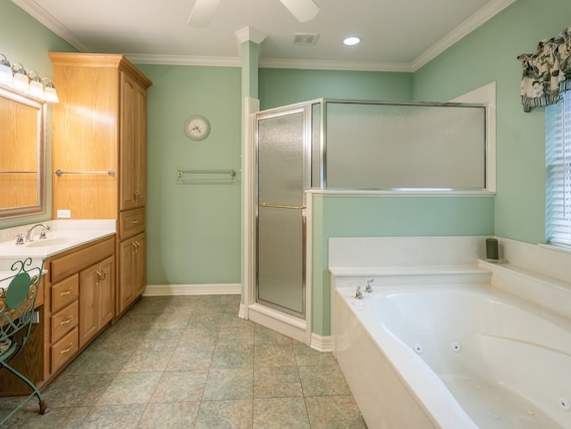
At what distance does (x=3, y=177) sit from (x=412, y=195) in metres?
2.99

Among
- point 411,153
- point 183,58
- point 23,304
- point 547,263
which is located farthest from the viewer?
point 183,58

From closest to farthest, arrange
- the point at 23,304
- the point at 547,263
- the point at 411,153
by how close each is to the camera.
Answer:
1. the point at 23,304
2. the point at 547,263
3. the point at 411,153

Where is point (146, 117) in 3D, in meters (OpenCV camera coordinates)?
(-1.53, -1.07, 3.27)

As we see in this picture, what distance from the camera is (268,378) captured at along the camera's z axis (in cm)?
196

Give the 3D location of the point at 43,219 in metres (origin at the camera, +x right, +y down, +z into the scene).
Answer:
(-2.03, 0.04, 2.47)

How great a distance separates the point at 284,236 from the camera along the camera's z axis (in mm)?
2589

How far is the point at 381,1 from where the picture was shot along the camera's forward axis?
2379 millimetres

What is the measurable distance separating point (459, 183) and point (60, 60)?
3.51m

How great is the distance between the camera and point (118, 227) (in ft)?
8.83

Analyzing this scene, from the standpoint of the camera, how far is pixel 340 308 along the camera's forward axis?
6.90ft

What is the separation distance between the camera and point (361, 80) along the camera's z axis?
3583 millimetres

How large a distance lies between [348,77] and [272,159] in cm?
167

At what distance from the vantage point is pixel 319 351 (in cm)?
230

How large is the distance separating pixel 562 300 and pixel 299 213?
1.69 metres

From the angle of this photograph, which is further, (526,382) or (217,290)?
(217,290)

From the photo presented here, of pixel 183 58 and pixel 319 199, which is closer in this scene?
pixel 319 199

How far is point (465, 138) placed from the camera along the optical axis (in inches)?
98.1

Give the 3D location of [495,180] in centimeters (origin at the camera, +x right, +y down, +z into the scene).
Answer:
(164, -27, 244)

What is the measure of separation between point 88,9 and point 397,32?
8.81ft

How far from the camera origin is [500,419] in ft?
4.91

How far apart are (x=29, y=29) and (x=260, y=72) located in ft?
6.81

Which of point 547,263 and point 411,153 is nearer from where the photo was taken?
point 547,263
